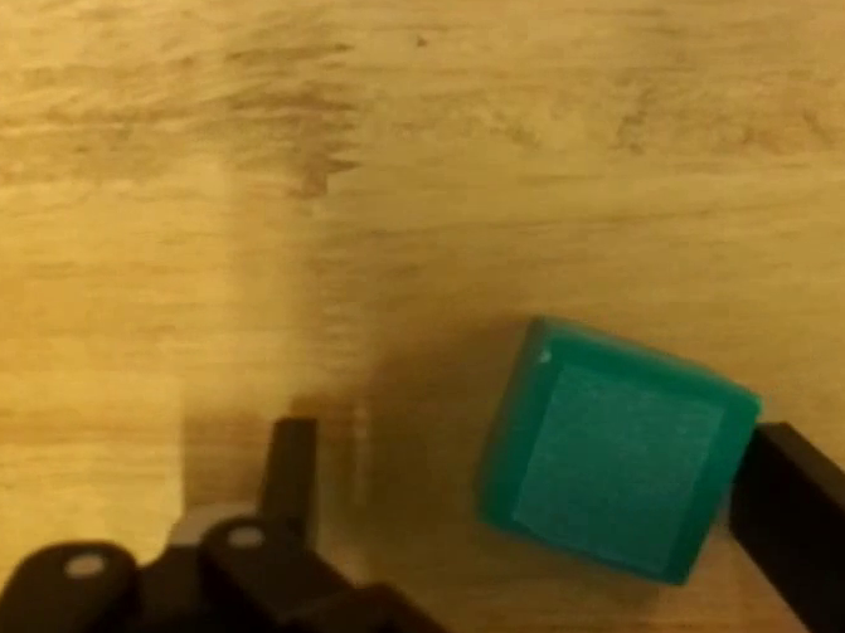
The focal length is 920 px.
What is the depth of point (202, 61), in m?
0.153
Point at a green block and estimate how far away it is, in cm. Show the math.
Location: (617, 458)
Opposite edges: (498, 413), (729, 492)
Size in pixels = √((729 − 498)² + (492 − 413)²) = 244 px
True size ≈ 3.5 cm
Distance = focal length × true size ÷ size in pixels = 920 × 3.5 ÷ 244 = 13.2 cm
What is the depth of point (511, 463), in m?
0.138
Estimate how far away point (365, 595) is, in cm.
9.8
